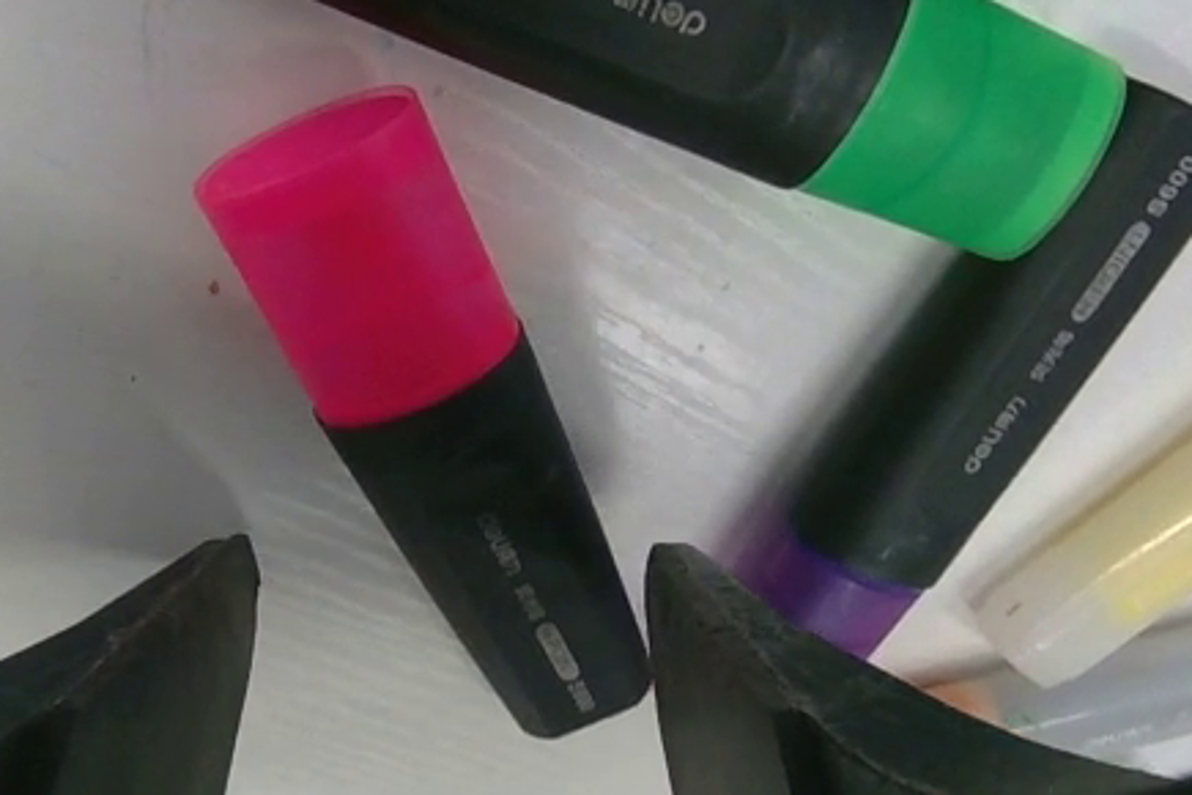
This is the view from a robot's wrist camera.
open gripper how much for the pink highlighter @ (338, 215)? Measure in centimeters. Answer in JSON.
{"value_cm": 2.6}
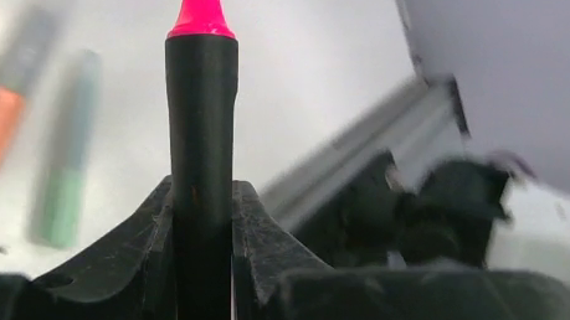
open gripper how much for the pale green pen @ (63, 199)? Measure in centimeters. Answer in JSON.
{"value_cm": 1.9}
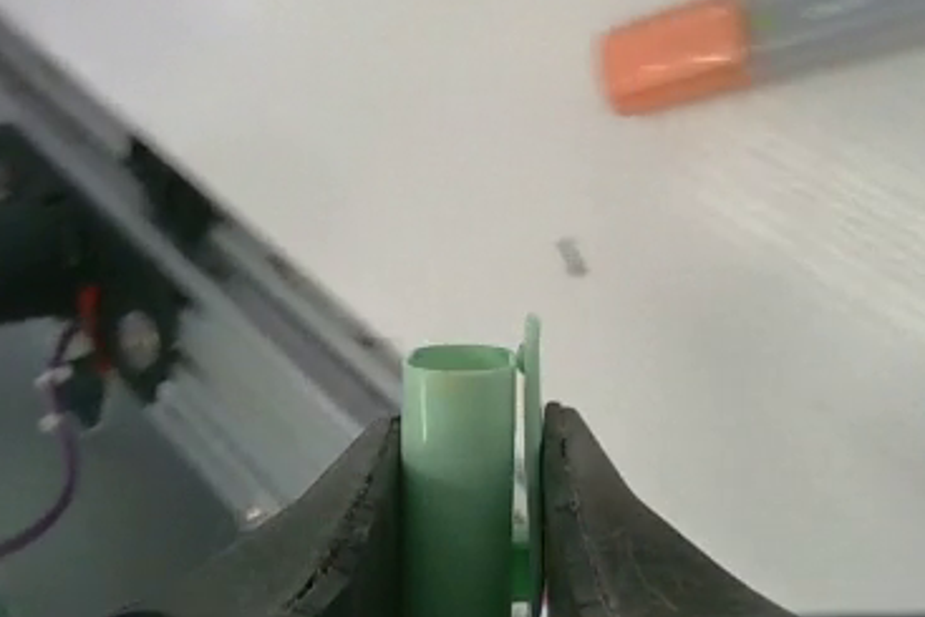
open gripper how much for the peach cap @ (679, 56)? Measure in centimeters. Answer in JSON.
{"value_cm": 2.3}
